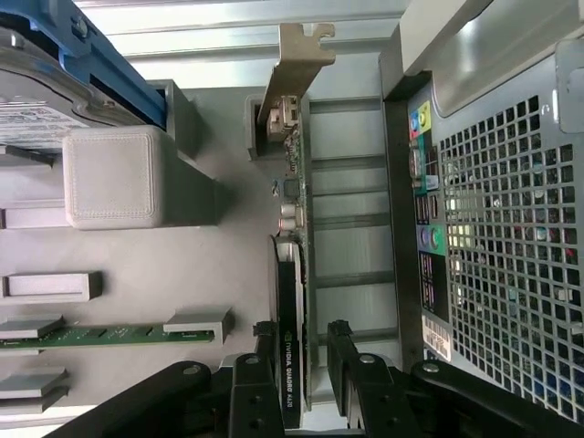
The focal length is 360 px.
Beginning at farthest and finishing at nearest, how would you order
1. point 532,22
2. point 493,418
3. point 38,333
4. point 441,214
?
1. point 38,333
2. point 441,214
3. point 532,22
4. point 493,418

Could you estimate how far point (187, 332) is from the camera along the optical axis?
0.220m

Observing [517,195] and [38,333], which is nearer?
[517,195]

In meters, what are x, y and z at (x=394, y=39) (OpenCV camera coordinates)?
(0.058, -0.104, 0.201)

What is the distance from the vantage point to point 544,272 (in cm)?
11.9

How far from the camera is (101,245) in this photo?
235 mm

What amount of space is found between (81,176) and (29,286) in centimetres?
17.5

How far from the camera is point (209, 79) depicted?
0.799 feet

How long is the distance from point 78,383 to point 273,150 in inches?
7.91

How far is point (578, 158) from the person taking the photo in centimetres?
10.1

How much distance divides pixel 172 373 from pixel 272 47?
219 millimetres

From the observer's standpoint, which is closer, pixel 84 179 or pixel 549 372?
pixel 84 179

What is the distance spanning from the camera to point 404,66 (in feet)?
0.617

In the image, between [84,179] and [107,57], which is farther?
[107,57]

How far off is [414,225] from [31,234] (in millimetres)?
249

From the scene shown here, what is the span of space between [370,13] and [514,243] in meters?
0.190

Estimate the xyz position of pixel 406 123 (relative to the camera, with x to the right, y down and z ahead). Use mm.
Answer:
(73, -63, 225)

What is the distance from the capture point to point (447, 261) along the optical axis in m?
0.190

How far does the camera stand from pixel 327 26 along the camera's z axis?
0.384 ft

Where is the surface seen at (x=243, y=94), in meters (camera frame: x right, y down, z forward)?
(-0.032, -0.086, 0.239)

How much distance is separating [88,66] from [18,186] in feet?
0.520

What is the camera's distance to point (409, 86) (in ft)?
0.669

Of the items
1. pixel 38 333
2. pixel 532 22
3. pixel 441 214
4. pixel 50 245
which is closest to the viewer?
pixel 532 22
